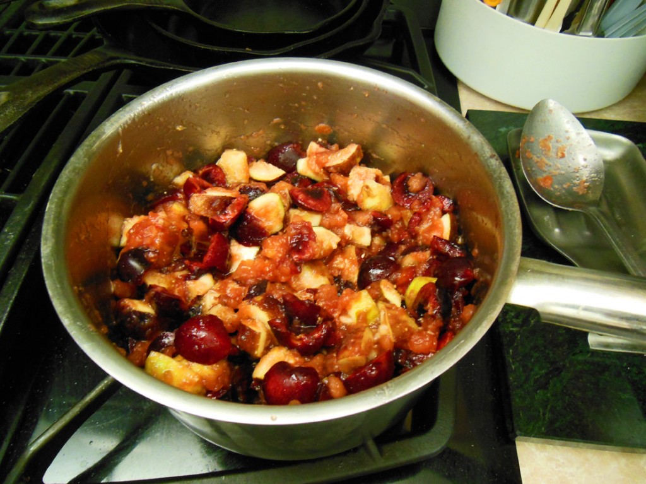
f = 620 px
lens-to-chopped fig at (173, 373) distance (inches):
10.0
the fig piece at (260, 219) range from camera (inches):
12.3
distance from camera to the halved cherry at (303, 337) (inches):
10.6
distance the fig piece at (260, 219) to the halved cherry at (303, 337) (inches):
2.8
